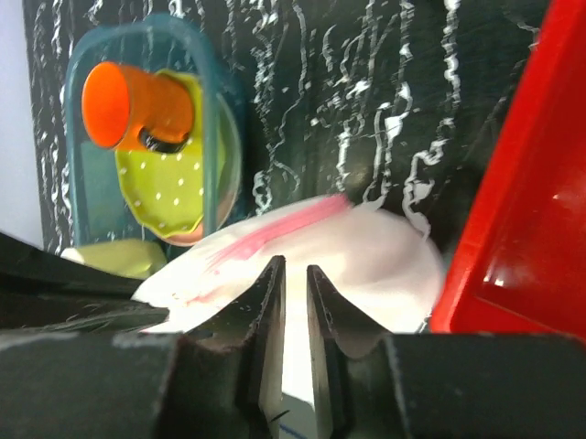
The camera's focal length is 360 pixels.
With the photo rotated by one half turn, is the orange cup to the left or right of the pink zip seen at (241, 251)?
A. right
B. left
A

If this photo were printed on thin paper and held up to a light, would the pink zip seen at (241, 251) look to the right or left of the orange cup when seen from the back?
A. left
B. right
A

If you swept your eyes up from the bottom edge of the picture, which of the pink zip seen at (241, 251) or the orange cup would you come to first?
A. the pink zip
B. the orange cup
A

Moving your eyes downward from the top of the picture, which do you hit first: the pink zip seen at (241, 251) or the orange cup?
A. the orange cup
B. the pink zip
A

